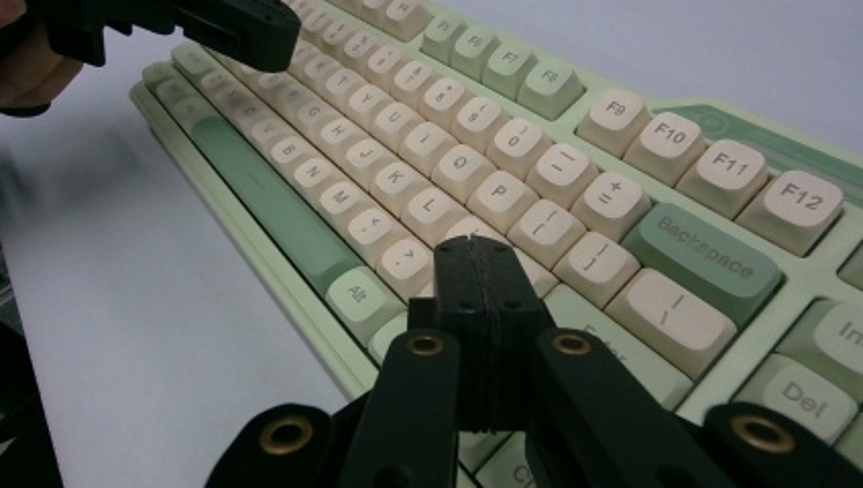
I'd like to know the width of the Backspace key. Give it in millimeters. No need to be exact.
=> 18 millimetres.
depth from camera for the Backspace key
[A] 117 millimetres
[B] 195 millimetres
=> A
